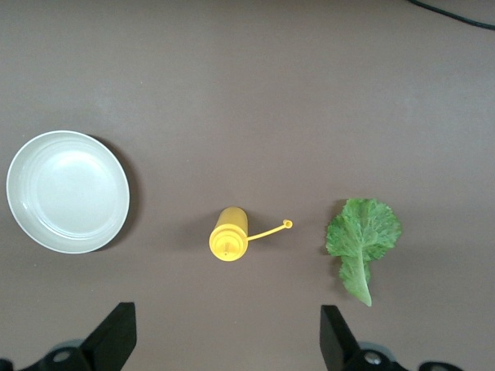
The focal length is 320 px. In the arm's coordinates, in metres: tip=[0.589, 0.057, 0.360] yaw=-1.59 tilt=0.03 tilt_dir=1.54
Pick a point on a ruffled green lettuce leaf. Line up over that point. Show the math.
Ruffled green lettuce leaf: at (361, 240)
Going straight down, the gripper lands at: (248, 208)
Offset right in the picture ~ 0.180 m
Offset up in the picture ~ -0.052 m
Picture right, in the arm's axes = (cos(yaw), sin(yaw)) = (cos(-1.59), sin(-1.59)) = (-0.019, -1.000)
Picture up, in the arm's axes = (-sin(yaw), cos(yaw)) = (1.000, -0.019)
Move = offset right * picture right + offset up * picture up = 0.180 * (-0.019, -1.000) + (-0.052) * (1.000, -0.019) = (-0.055, -0.179) m
Goal = tip + move = (0.589, 0.057) + (-0.055, -0.179) = (0.534, -0.122) m
Distance to move = sqrt((-0.055)**2 + (-0.179)**2) = 0.187 m
Lined up before the move (within 0.02 m)? 0.187 >= 0.02, so no
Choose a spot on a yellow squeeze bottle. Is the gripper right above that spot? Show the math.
Yellow squeeze bottle: at (227, 236)
Going straight down, the gripper lands at: (248, 208)
Offset right in the picture ~ -0.022 m
Offset up in the picture ~ -0.011 m
Picture right, in the arm's axes = (cos(yaw), sin(yaw)) = (cos(-1.59), sin(-1.59)) = (-0.019, -1.000)
Picture up, in the arm's axes = (-sin(yaw), cos(yaw)) = (1.000, -0.019)
Move = offset right * picture right + offset up * picture up = -0.022 * (-0.019, -1.000) + (-0.011) * (1.000, -0.019) = (-0.011, 0.022) m
Goal = tip + move = (0.589, 0.057) + (-0.011, 0.022) = (0.578, 0.079) m
Distance to move = sqrt((-0.011)**2 + 0.022**2) = 0.025 m
Lined up (within 0.02 m)? 0.025 >= 0.02, so no
